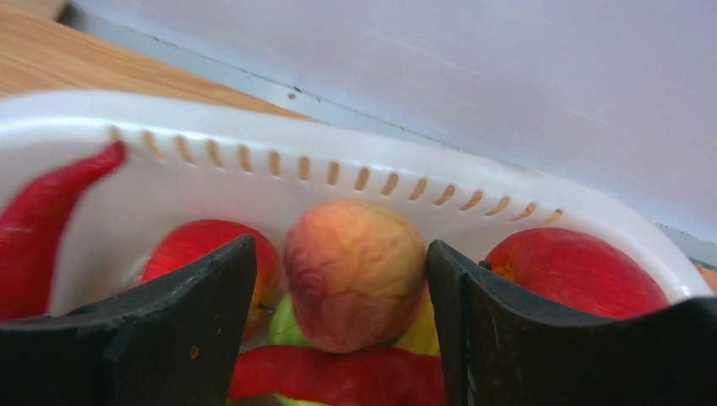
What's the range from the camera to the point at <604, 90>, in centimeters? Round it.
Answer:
roughly 20 cm
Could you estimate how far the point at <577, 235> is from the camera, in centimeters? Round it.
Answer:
roughly 14 cm
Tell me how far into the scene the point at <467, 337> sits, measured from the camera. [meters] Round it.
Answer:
roughly 0.09 m
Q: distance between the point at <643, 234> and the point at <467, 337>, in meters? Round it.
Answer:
roughly 0.11 m
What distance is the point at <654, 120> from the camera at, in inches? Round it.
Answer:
roughly 8 in
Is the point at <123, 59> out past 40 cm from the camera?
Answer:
nope
